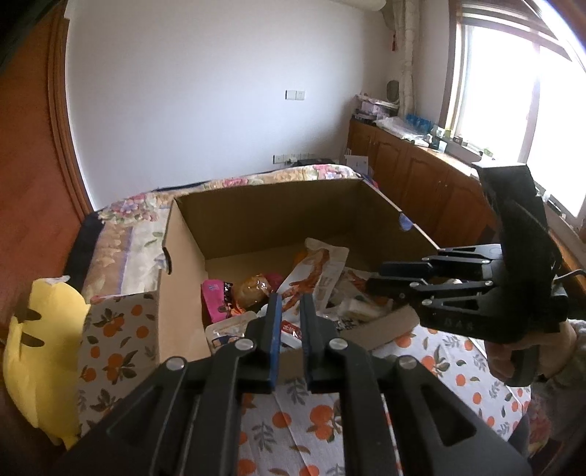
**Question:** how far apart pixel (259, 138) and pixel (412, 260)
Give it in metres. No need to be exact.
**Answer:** 1.8

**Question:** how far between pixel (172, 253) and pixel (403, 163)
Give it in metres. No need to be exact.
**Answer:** 1.7

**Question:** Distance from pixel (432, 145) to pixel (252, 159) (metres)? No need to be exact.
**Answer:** 1.5

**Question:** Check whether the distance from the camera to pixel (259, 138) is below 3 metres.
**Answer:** yes

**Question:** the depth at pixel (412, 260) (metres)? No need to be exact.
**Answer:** 0.3

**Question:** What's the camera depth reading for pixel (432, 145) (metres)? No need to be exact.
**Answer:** 1.3

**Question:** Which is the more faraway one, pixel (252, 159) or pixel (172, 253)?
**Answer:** pixel (252, 159)

